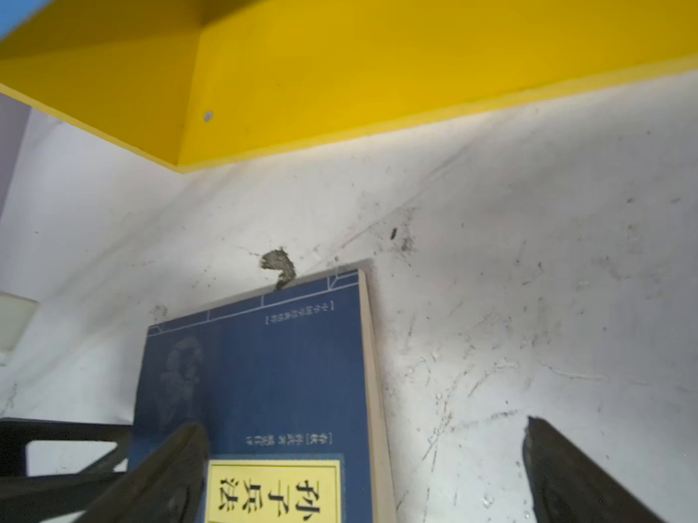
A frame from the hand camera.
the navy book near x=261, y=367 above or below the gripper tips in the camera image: Above.
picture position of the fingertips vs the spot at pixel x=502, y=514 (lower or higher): Higher.
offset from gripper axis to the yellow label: Left 41 mm, down 91 mm.
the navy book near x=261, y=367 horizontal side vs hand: Left.
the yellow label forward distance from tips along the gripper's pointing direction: 34 mm.
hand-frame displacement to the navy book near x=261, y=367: Left 56 mm, down 58 mm, forward 83 mm.
